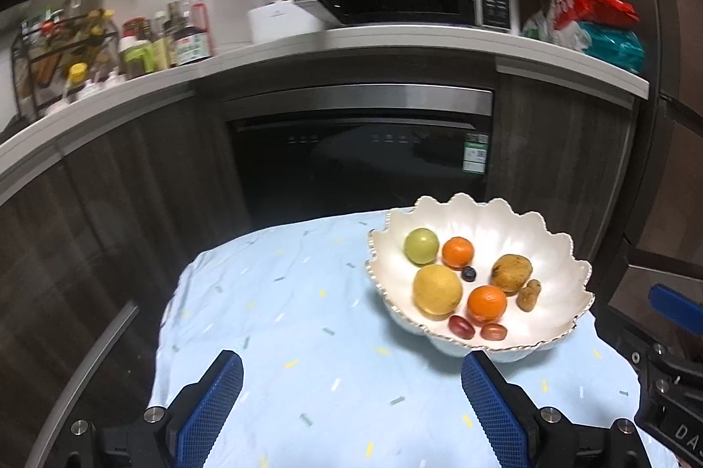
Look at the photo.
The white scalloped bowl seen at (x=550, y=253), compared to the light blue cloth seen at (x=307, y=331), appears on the right side in the image.
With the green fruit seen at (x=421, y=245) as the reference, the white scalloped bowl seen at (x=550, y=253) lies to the right in the picture.
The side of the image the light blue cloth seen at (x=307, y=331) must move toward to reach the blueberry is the right.
